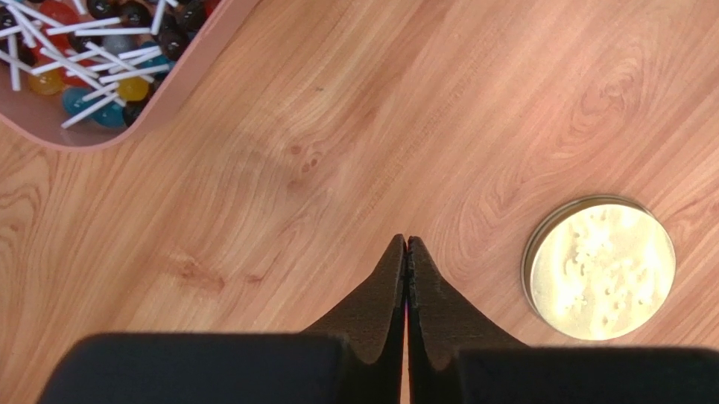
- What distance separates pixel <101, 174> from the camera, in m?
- 0.270 m
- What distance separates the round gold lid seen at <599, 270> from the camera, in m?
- 0.254 m
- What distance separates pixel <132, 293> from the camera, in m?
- 0.289 m
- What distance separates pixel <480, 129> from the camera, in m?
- 0.249 m
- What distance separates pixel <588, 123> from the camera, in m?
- 0.244 m
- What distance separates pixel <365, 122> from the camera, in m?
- 0.252 m
